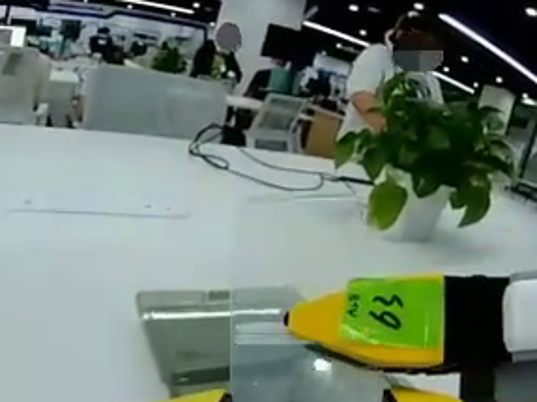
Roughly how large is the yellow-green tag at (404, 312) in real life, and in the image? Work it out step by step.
Actual span: about 2.9 cm
Opposite edges: (345, 312), (442, 312)
Span in pixels = 442 - 345 = 97 px
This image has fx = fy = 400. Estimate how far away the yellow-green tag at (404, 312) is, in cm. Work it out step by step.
Distance = focal length * actual span / span in pixels = 400 * 2.9 / 97 = 12.0 cm
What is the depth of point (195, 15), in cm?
543.4
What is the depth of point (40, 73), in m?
1.646
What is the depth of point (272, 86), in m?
3.951
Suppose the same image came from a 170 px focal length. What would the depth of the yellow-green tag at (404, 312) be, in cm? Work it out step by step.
Distance = focal length * actual span / span in pixels = 170 * 2.9 / 97 = 5.1 cm
